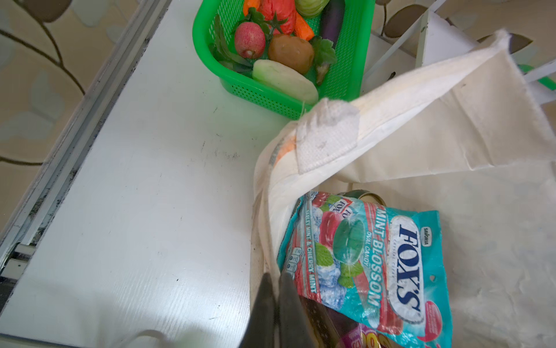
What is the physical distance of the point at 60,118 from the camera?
1.023 ft

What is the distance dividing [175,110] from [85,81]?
16.0cm

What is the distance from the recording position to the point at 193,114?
0.342 m

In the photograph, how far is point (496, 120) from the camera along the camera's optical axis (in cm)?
12.3

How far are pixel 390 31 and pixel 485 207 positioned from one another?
50.9cm

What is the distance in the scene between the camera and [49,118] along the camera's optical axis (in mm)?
296

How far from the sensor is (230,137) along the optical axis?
0.351 m

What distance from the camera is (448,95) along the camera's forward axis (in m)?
0.135

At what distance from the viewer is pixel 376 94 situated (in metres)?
0.107

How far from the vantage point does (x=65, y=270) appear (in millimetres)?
261

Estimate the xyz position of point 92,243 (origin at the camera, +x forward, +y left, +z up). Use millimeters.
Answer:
(274, 262, -91)

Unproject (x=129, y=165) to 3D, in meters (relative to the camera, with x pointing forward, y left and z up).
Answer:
(0.303, 0.232, 0.013)

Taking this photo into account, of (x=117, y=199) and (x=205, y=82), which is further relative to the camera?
(x=205, y=82)

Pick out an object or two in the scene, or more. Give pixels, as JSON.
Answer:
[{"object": "can", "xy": [370, 196]}]

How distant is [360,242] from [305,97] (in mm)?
248

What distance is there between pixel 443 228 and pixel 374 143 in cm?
16.9

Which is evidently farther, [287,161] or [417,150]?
[417,150]

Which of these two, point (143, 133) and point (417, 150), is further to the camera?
point (143, 133)
